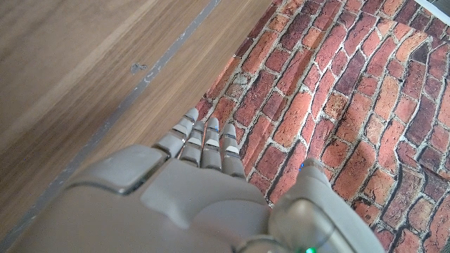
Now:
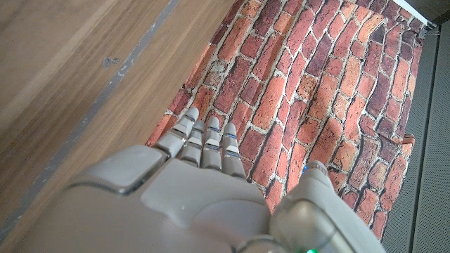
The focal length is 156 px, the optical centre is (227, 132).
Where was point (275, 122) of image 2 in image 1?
[298, 141]
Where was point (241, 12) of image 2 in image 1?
[268, 26]
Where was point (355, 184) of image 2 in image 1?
[391, 222]
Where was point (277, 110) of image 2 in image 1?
[301, 128]
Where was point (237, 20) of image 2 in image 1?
[263, 33]
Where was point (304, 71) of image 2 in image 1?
[333, 88]
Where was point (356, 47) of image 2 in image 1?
[393, 66]
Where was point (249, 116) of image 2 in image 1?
[271, 131]
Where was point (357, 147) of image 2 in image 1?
[394, 178]
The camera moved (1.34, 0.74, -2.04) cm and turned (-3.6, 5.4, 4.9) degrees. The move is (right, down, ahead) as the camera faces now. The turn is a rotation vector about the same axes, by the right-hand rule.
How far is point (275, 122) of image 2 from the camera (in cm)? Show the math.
Same point in image 1: (298, 141)
Lens distortion: small
With the camera's turn undone = (298, 141) rotated by (3.6, -5.4, -4.9) degrees = (281, 126)
Shift in x = 281 - 275 = 6 px, too small to triangulate
Estimated depth ~ 51.1 cm
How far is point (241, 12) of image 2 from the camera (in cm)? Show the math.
Same point in image 1: (268, 26)
Lens distortion: small, but non-square pixels can throw off triangulation
Estimated depth ~ 59.6 cm
